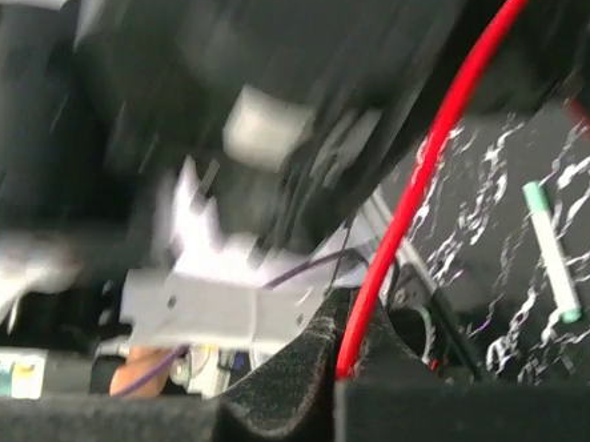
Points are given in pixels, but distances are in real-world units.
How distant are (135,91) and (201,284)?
1.093ft

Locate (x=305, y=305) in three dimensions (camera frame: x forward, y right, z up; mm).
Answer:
(523, 12, -76)

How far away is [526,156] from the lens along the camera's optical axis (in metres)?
0.48

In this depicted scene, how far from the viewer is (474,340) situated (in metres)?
0.53

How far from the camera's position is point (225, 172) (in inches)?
6.10

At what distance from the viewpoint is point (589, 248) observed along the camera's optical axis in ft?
1.31

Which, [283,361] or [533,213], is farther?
[533,213]

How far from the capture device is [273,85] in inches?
4.48

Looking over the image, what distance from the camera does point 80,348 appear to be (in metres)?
0.39

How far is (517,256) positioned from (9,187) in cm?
41.7

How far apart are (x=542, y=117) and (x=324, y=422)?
48.8 cm

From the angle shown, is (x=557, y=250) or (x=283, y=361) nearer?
(x=283, y=361)

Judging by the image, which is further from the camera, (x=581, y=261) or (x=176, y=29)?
(x=581, y=261)

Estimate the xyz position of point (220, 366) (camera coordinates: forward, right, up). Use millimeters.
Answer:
(1555, -189, -384)

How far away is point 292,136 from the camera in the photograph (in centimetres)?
12.8

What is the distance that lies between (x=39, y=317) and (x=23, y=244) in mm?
228

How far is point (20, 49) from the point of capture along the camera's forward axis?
16.8cm

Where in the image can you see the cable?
(402, 217)
